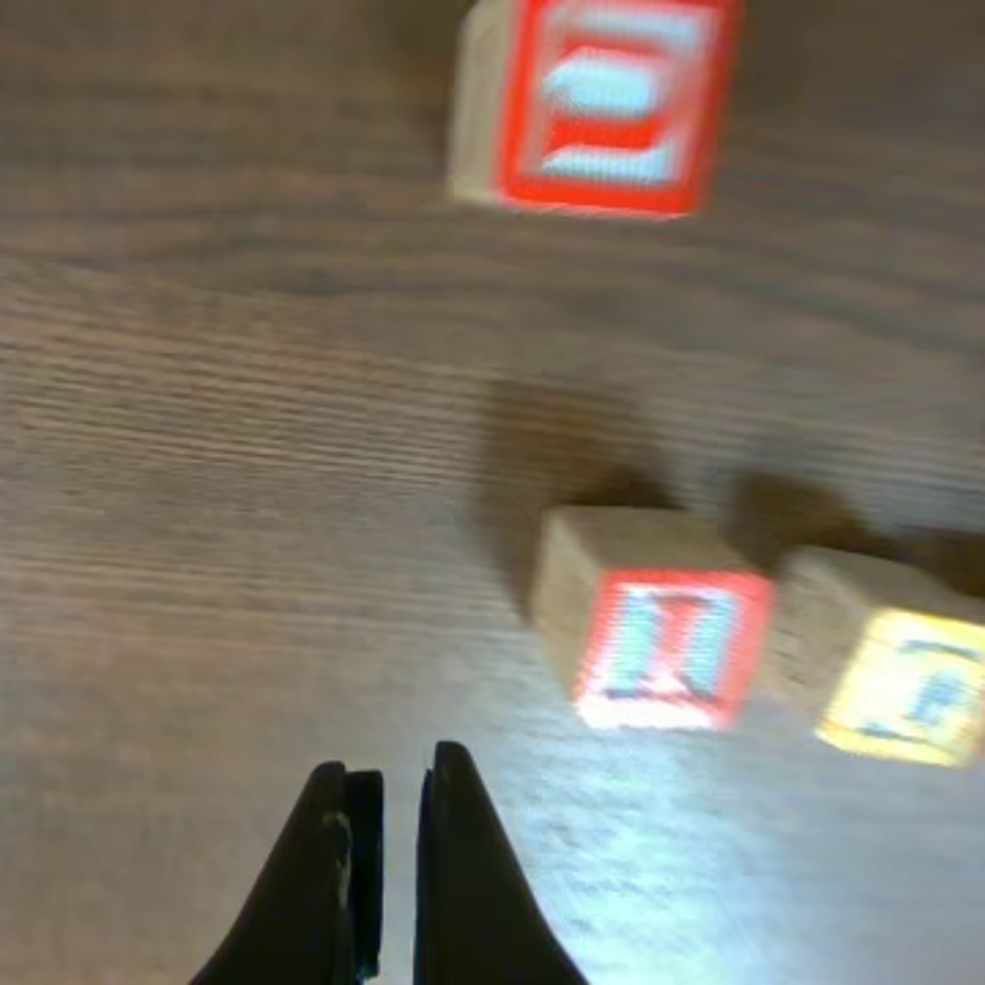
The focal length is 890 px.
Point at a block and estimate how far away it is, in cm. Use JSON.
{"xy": [649, 603], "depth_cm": 15.1}
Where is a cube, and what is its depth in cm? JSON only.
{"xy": [893, 666], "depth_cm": 16.1}
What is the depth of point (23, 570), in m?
0.168
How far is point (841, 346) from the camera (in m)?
0.170
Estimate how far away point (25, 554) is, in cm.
16.6
